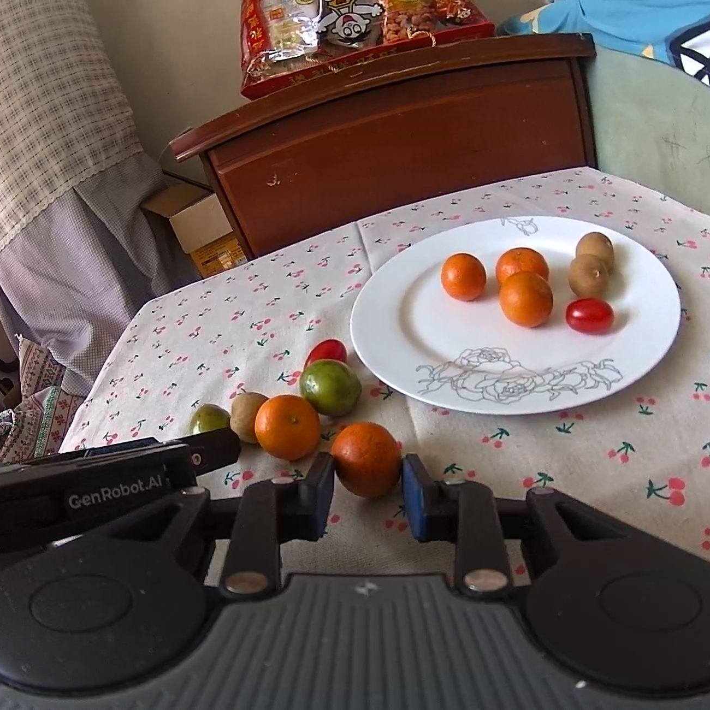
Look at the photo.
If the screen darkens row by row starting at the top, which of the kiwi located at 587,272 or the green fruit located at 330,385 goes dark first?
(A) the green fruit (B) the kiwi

(B)

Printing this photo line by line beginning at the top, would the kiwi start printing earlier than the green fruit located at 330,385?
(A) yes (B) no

(A)

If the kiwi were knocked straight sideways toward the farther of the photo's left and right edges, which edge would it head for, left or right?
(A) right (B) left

(B)

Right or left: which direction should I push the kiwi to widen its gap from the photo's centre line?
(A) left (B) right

(B)

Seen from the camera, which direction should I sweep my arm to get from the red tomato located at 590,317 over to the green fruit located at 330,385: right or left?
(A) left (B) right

(A)

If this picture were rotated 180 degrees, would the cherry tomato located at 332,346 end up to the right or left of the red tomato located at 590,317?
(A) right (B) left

(A)

